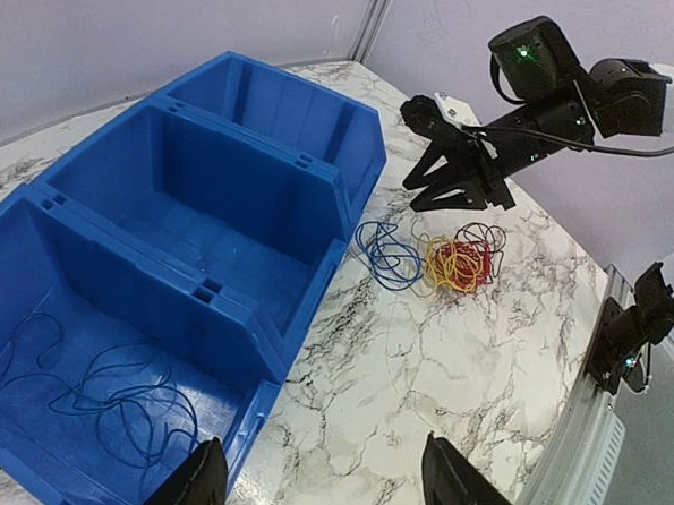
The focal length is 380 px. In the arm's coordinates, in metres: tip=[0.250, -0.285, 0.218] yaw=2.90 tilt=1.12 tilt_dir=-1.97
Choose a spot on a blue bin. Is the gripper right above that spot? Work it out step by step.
Blue bin: pixel (62, 313)
Going straight down, the gripper lands at: (246, 493)
Error right in the image ≈ -0.178 m
Error up in the image ≈ 0.125 m
Image right, in the arm's axes = (cos(yaw), sin(yaw)) = (cos(2.90), sin(2.90)) = (-0.971, 0.239)
Image up, in the arm's axes = (-sin(yaw), cos(yaw)) = (-0.239, -0.971)
Move = error right × image right + error up × image up = -0.178 × (-0.971, 0.239) + 0.125 × (-0.239, -0.971) = (0.143, -0.164) m
New position = tip + move = (0.250, -0.285) + (0.143, -0.164) = (0.393, -0.449) m
Distance to move = √(0.143² + (-0.164)²) = 0.218 m
Lined up (within 0.02 m)? 0.218 ≥ 0.02, so no
